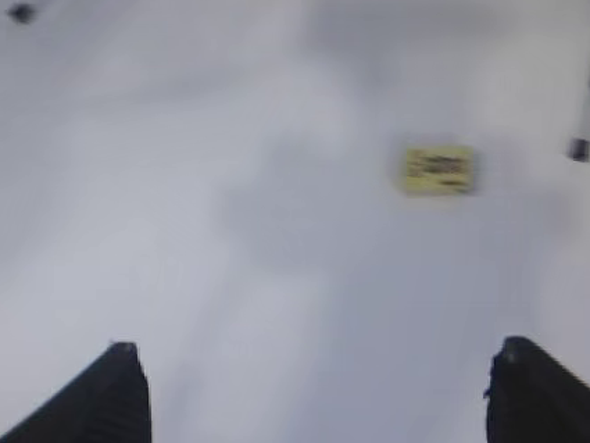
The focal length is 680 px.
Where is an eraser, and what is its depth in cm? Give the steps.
Pixel: (439, 170)
Endpoints: (437, 145), (437, 195)
Size in pixels = 195 − 145 = 50 px
Physical size ≈ 2.4 cm
Depth = focal length × physical size / size in pixels = 680 × 2.4 / 50 = 32.6 cm
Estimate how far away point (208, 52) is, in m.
0.356
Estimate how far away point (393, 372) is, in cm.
31.4
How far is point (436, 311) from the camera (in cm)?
31.8
